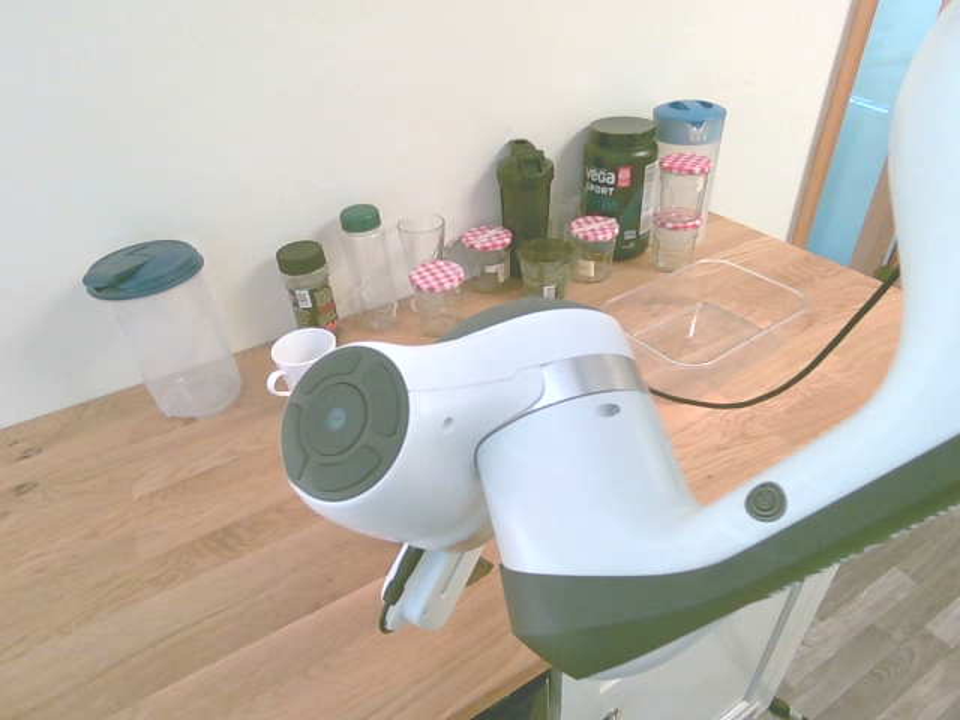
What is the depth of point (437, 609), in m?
0.42
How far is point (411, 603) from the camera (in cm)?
39.1
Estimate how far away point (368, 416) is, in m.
0.25
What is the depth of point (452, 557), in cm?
40.1
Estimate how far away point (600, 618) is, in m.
0.23
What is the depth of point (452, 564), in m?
0.41
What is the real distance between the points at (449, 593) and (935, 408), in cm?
33.6
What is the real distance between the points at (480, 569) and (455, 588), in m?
0.07
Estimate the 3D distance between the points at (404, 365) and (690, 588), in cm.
14.4
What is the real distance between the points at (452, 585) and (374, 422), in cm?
22.8
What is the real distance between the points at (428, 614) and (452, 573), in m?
0.03
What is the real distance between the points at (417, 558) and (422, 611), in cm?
3.8
